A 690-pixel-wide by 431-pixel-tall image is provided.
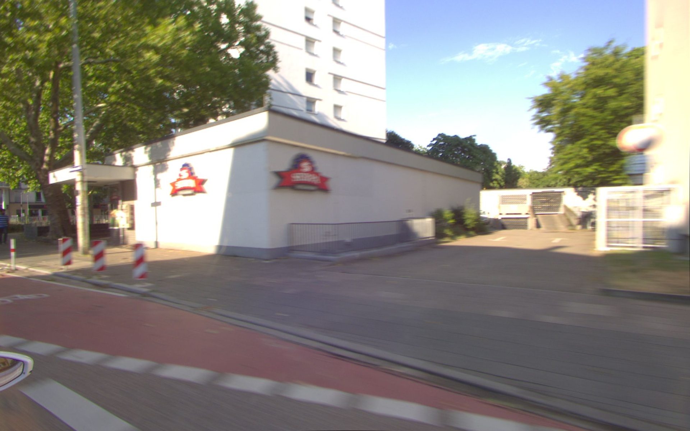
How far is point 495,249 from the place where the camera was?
15.0m

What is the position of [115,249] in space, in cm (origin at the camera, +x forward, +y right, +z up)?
(1504, -979, -110)

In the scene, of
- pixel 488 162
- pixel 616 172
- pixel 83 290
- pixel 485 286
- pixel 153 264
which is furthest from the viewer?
pixel 488 162

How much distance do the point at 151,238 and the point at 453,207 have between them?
17590mm

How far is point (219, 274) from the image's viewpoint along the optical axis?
8721mm

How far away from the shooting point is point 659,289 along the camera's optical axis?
5.98 meters

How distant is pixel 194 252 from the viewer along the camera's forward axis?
1286 cm

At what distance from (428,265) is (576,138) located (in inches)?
721

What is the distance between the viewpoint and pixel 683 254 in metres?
10.8

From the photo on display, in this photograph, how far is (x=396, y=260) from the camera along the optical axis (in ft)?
36.5

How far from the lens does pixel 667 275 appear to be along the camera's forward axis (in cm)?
686

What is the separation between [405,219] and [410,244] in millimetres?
1164

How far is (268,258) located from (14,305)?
5.77 meters

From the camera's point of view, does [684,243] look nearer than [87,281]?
No

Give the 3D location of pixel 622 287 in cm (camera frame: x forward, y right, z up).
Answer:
(619, 487, -111)

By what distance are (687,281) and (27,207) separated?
98599 mm

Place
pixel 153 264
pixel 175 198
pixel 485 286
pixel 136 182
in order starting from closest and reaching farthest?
pixel 485 286 → pixel 153 264 → pixel 175 198 → pixel 136 182

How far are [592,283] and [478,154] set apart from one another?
60963mm

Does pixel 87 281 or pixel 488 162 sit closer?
pixel 87 281

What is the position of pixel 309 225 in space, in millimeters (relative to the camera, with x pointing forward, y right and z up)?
(12168, -1249, -117)

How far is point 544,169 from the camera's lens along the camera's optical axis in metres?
69.9

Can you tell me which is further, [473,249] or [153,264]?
[473,249]

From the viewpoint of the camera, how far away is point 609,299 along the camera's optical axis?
5.78 m
